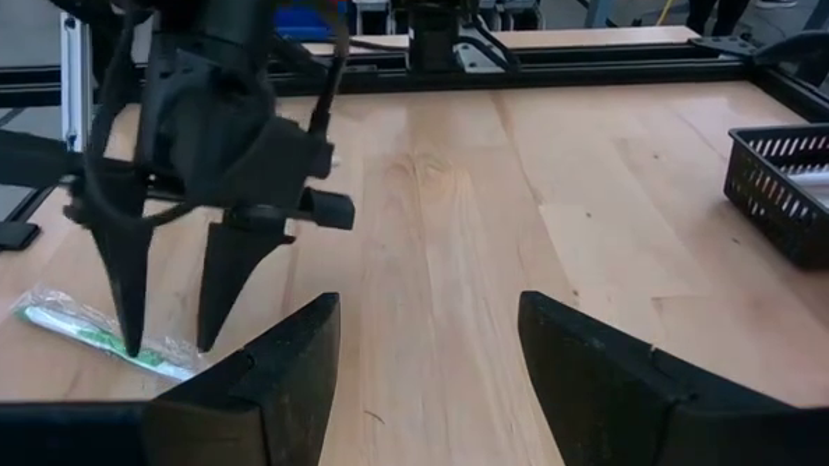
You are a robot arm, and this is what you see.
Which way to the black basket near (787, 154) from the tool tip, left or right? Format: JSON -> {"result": "right"}
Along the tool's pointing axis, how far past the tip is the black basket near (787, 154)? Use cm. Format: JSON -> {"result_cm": 25.2}
